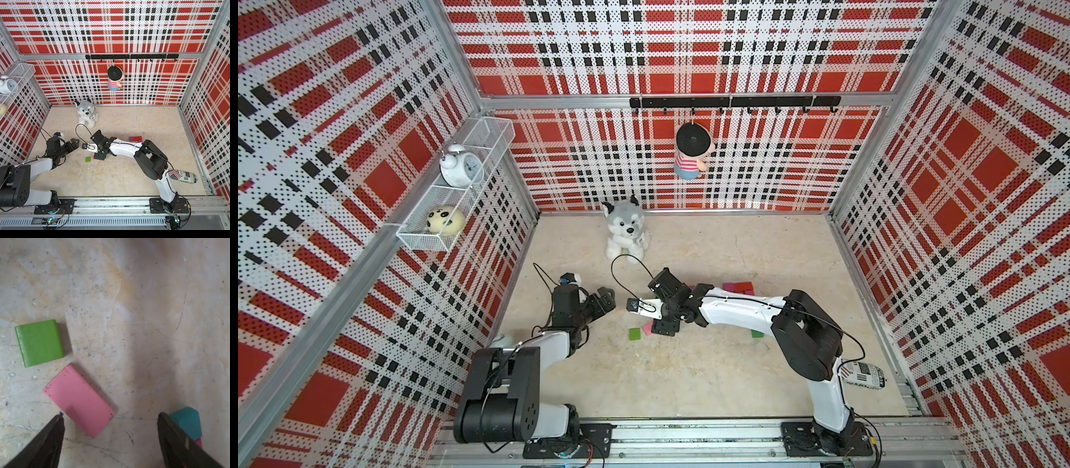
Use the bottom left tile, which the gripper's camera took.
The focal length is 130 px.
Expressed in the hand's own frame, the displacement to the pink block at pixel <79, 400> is 2.5 cm left, 0.4 cm up and 1.8 cm forward.
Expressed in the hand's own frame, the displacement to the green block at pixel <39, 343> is 5.5 cm left, 4.8 cm up and 3.1 cm forward.
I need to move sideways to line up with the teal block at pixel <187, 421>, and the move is 8.6 cm right.
